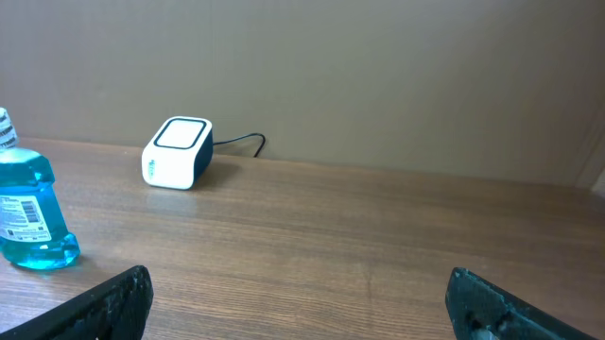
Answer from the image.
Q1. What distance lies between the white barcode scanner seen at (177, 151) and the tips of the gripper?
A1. approx 0.449 m

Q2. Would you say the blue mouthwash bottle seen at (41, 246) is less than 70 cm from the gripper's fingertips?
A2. yes

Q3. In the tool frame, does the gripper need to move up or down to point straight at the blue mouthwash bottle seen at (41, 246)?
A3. down

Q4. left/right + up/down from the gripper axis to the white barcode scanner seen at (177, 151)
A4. left by 0.200 m, down by 0.108 m

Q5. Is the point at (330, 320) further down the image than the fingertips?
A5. yes

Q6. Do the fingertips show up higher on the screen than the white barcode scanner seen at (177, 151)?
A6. no

